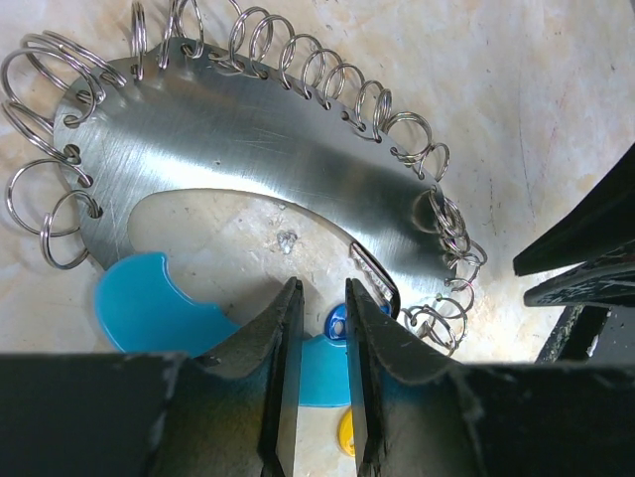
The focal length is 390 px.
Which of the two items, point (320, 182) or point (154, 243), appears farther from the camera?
point (320, 182)

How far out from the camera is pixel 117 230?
0.12 meters

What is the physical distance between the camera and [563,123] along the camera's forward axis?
26.1 cm

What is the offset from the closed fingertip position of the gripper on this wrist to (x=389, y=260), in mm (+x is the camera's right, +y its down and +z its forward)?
(30, -9, 31)

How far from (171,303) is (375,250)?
9.0 cm

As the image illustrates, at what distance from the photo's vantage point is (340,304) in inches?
6.54

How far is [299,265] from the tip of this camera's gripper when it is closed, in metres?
0.01

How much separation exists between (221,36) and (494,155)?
16.1cm

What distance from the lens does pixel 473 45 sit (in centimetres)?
21.8

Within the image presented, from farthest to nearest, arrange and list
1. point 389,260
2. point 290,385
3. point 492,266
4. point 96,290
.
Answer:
1. point 492,266
2. point 389,260
3. point 96,290
4. point 290,385

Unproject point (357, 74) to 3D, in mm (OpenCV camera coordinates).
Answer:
(16, -75, 176)

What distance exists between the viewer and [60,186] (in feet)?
0.39

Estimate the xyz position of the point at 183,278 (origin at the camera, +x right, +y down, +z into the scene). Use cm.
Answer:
(-4.8, 1.4, 13.4)

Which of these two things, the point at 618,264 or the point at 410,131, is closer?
the point at 618,264

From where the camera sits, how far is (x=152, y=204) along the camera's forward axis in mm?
130

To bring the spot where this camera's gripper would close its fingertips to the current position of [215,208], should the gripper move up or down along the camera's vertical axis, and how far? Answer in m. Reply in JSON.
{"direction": "up", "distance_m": 0.030}

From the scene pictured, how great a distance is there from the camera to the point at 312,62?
0.538ft

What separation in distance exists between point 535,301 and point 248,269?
0.454 ft

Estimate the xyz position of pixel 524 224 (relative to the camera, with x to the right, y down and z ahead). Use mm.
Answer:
(123, -9, 235)

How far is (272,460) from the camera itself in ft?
0.24

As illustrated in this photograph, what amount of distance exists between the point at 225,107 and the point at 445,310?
0.465 feet

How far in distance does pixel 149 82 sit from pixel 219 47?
0.101 feet

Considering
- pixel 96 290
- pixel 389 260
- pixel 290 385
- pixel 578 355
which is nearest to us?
pixel 290 385

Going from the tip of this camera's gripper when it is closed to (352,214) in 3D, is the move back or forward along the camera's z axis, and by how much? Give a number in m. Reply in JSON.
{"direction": "forward", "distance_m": 0.022}

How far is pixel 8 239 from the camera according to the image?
111 mm

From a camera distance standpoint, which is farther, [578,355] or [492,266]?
[578,355]
